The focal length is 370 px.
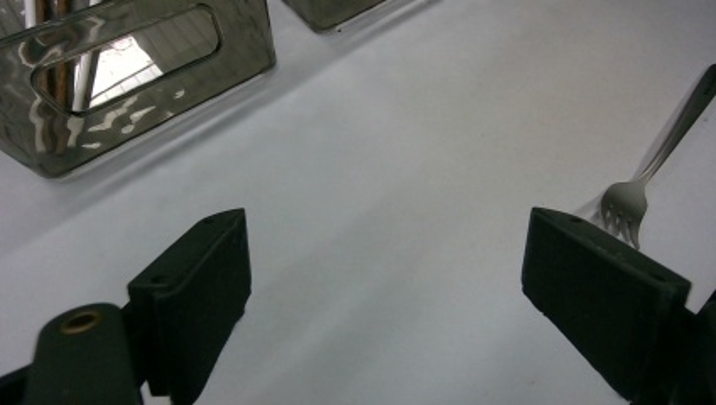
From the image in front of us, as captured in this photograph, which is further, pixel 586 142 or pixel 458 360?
pixel 586 142

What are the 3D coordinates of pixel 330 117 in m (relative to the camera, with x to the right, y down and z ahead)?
(-0.016, -0.052, 0.225)

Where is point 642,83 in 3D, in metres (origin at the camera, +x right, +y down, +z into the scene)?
(0.196, -0.081, 0.248)

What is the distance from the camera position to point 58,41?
147mm

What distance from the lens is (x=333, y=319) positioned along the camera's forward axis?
0.577ft

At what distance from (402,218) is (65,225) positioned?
0.178 meters

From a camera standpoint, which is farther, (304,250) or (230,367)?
(304,250)

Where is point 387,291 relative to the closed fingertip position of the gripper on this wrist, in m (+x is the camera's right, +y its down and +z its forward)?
(0.005, 0.038, 0.070)

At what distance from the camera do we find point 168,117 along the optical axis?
212 mm

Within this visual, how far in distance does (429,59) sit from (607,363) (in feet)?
0.714

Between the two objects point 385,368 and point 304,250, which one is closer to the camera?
point 385,368

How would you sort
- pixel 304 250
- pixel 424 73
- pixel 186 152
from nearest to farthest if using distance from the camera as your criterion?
pixel 304 250 < pixel 186 152 < pixel 424 73

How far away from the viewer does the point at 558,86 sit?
243 mm

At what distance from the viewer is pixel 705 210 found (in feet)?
0.685

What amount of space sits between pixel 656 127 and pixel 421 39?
0.163m

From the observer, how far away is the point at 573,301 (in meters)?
0.081

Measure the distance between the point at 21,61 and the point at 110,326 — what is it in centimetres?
14.8

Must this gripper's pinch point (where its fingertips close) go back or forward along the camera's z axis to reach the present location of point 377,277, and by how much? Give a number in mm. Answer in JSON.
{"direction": "forward", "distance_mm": 73}

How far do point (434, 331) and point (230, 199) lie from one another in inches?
4.97

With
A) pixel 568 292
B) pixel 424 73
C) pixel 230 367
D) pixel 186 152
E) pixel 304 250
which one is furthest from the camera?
pixel 424 73

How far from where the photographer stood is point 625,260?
6.9cm

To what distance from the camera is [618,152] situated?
0.223m

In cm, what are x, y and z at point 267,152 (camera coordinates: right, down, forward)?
(-5.1, -2.9, 21.3)

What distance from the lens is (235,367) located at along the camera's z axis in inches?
6.50

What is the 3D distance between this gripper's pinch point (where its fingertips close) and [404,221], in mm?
88

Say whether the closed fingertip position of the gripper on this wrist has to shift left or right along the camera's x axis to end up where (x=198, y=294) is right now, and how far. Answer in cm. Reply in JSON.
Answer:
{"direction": "left", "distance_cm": 4.1}

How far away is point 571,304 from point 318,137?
0.546 ft
